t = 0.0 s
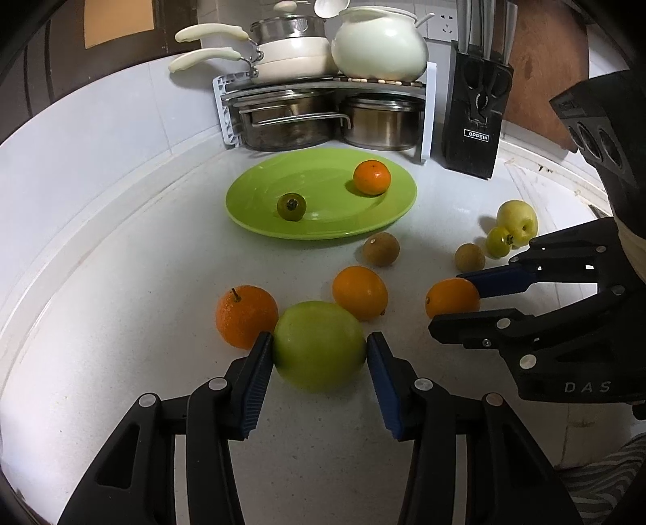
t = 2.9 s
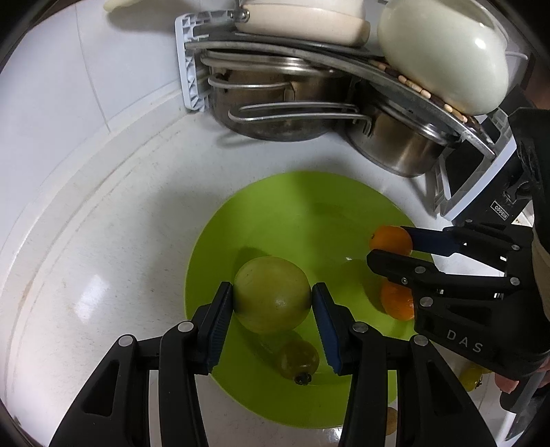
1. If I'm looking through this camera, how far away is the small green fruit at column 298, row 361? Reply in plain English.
The camera is separated from the small green fruit at column 298, row 361 by 11.1 centimeters.
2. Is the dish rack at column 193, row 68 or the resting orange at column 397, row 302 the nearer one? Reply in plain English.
Of the dish rack at column 193, row 68 and the resting orange at column 397, row 302, nearest the camera position is the resting orange.
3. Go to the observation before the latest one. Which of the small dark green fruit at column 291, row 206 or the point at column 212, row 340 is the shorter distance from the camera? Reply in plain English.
Of the small dark green fruit at column 291, row 206 and the point at column 212, row 340, the lower depth value goes to the point at column 212, row 340.
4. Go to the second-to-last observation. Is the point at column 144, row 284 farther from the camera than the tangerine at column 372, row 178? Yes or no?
No
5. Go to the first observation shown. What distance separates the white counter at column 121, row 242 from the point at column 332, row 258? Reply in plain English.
As the crow flies, the white counter at column 121, row 242 to the point at column 332, row 258 is 29.4 centimeters.
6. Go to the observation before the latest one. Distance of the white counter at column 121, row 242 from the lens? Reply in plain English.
The scene depth at the white counter at column 121, row 242 is 26.3 centimeters.
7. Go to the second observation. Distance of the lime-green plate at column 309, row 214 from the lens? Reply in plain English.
The lime-green plate at column 309, row 214 sits 19.5 centimeters from the camera.
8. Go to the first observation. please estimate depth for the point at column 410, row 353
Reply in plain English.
Relative to the camera, the point at column 410, row 353 sits at a depth of 14.6 centimeters.
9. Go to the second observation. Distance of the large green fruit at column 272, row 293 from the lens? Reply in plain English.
The distance between the camera and the large green fruit at column 272, row 293 comes out to 10.5 centimeters.
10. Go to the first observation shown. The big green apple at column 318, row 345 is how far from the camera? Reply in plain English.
The photo places the big green apple at column 318, row 345 at a depth of 10.5 centimeters.
